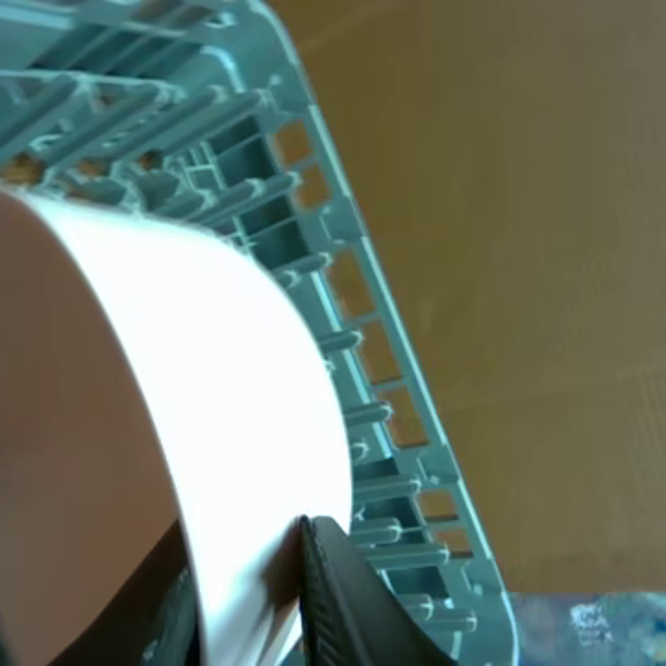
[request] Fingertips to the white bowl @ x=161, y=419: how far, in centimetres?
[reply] 3 centimeters.
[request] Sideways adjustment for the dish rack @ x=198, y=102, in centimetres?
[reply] Left 3 centimeters.
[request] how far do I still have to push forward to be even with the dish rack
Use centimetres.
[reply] 27 centimeters.
